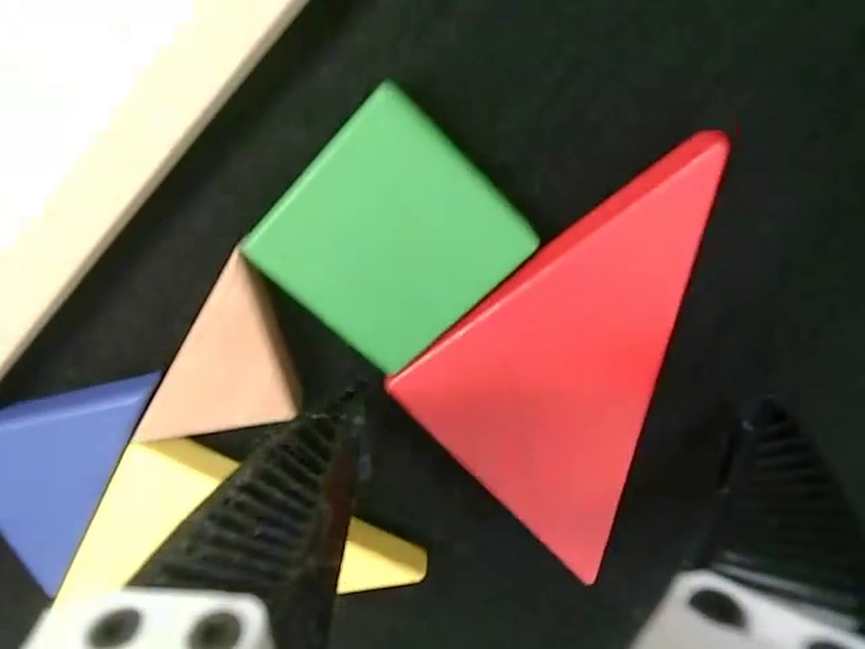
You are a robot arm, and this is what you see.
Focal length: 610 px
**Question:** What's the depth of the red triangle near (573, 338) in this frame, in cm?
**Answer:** 11.5cm

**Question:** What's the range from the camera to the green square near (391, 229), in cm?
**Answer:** 10.4cm

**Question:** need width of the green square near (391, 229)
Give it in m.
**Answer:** 0.038m

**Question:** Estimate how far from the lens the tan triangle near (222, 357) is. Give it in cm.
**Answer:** 11.5cm

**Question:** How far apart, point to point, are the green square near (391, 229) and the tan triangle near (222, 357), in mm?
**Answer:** 41mm

